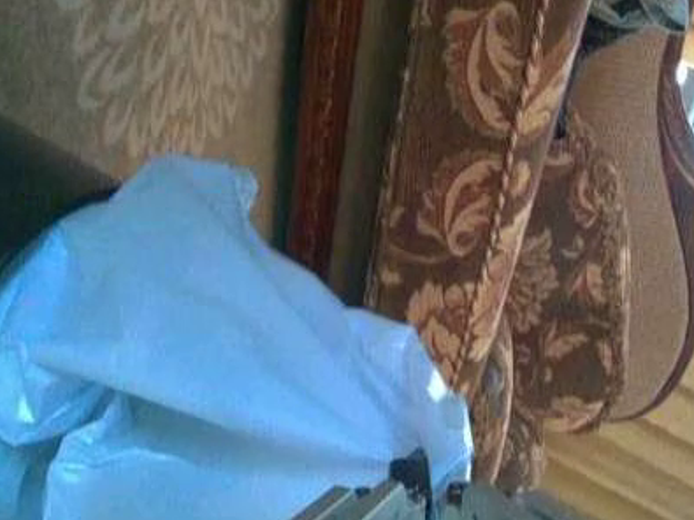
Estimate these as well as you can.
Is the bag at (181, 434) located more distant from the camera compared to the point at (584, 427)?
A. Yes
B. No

B

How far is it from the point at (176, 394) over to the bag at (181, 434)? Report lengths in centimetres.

1.5 centimetres

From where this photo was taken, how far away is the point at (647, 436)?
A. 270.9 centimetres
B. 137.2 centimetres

A

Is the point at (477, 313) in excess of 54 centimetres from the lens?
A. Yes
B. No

A

